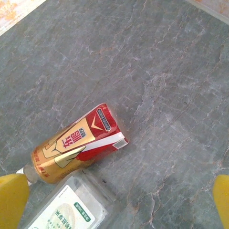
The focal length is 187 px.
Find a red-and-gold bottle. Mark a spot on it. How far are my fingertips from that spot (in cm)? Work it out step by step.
Where the fingertips would meet: pixel (120, 183), depth ≈ 9.3 cm
Red-and-gold bottle: pixel (78, 143), depth ≈ 26.1 cm
Ahead = object depth - fingertip depth = 26.1 - 9.3 = 16.8 cm
Right of the fingertips ≈ -6.0 cm
Down from the fingertips ≈ 0.8 cm
Distance = √(ahead² + right² + down²) = √(16.8² + (-6.0)² + 0.8²) = 17.9 cm
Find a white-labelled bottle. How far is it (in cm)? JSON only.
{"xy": [68, 210], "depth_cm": 24.5}
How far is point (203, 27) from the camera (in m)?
0.36
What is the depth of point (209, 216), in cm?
25.0
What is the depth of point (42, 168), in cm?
26.3
